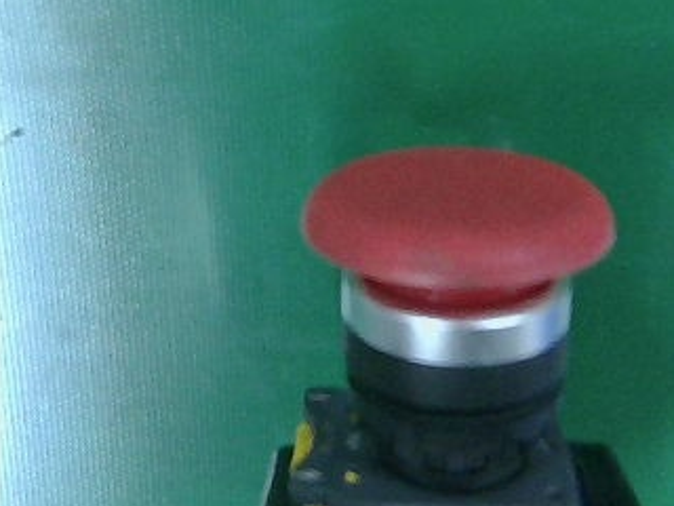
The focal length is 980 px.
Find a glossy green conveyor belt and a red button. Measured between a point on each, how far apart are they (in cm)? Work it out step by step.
Glossy green conveyor belt: at (15, 308), depth ≈ 16.8 cm
Red button: at (451, 230), depth ≈ 12.8 cm
Difference in the image plane ≈ 7.3 cm
Depth difference = 16.8 − 12.8 = 4.0 cm
Distance = √(difference in the image plane² + depth difference²) = √(7.3² + 4.0²) = 8.3 cm
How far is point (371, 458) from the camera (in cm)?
13.9
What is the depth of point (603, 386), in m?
0.170
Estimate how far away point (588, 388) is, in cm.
17.0
